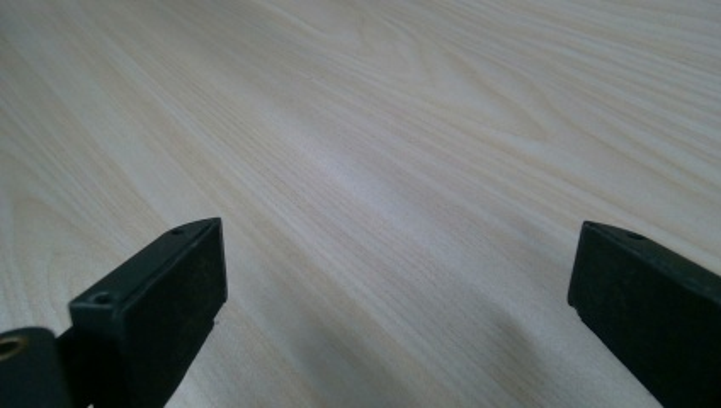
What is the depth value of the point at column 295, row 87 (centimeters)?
About 18.0 centimeters.

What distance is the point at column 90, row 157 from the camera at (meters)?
About 0.167 meters.

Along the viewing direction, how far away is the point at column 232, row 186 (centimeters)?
About 15.3 centimeters.

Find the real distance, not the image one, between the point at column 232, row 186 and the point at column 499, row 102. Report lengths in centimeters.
About 12.3 centimeters.

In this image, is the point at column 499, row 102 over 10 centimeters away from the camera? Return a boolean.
True

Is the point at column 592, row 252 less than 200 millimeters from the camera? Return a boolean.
True

